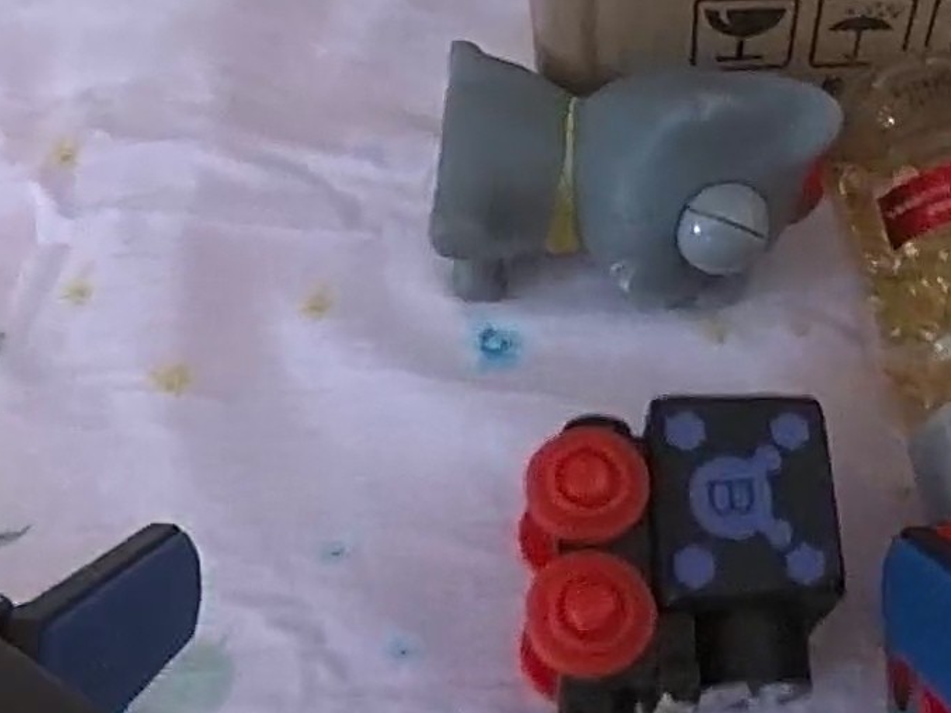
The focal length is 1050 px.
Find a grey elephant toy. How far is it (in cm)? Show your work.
Pixel: (676, 177)
Opposite edges: (437, 168), (810, 206)
Span in pixels = √((810 − 437)² + (206 − 168)²) = 375 px
True span ≈ 6.8 cm
Distance = focal length × true span ÷ span in pixels = 1050 × 6.8 ÷ 375 = 19.0 cm
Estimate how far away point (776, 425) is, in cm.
16.4
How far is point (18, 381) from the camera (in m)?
0.199
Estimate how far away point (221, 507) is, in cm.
18.5
